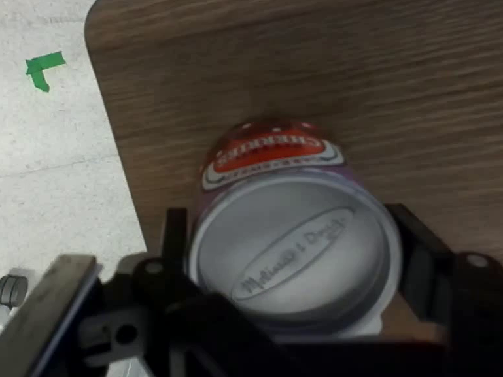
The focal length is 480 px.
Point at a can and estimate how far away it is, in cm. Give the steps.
Position in the image: (295, 247)
Edges: (197, 213), (401, 247)
Span in pixels = √((401 − 197)² + (247 − 213)²) = 207 px
True span ≈ 6.0 cm
Distance = focal length × true span ÷ span in pixels = 480 × 6.0 ÷ 207 = 13.9 cm
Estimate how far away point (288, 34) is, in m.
0.16
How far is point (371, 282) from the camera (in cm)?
14.6
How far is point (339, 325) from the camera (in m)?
0.14
